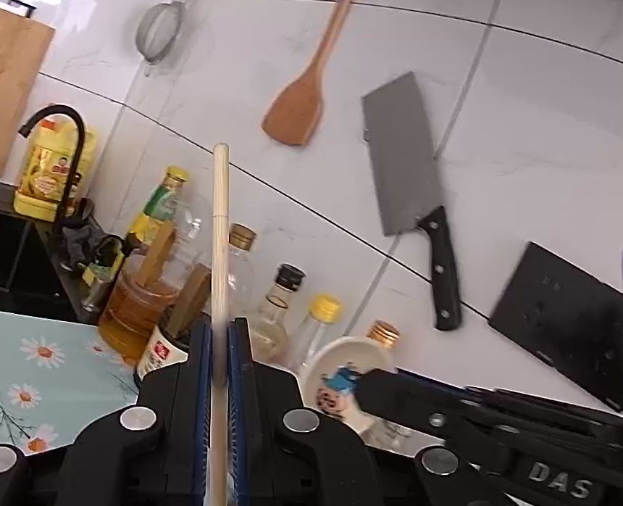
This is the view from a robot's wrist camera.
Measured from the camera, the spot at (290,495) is 0.069 meters away.
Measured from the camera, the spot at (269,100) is 0.658 meters away.
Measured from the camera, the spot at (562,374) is 0.365 meters away.
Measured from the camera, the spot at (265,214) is 0.627 meters away.
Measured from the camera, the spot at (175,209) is 0.626 meters away.
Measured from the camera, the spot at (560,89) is 0.396 meters away.
